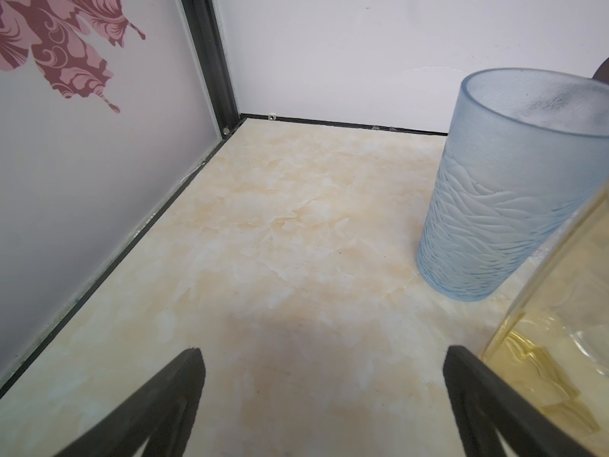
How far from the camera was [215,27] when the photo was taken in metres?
0.378

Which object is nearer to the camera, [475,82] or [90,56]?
[475,82]

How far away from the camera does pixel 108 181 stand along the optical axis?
0.301 metres

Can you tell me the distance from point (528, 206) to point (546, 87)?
8.0 centimetres

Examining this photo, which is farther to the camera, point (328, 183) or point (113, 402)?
point (328, 183)

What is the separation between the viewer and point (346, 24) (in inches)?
13.53

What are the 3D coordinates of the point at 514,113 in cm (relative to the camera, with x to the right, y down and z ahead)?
(13.9, -7.1, 15.6)

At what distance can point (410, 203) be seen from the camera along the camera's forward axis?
0.277 m

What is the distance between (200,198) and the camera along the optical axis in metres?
0.304

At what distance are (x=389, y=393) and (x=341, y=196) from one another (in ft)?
0.606

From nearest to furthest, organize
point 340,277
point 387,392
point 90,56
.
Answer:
point 387,392 → point 340,277 → point 90,56

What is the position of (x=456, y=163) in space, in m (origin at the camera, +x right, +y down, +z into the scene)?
(0.088, -0.035, 0.141)

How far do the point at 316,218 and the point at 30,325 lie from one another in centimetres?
27.9

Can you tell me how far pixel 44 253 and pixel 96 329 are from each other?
0.108 m

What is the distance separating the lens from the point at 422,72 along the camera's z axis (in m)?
0.357

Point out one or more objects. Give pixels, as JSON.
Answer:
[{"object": "amber glass", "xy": [603, 316]}]

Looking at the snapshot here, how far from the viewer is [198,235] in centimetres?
26.6

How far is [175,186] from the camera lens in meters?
0.393
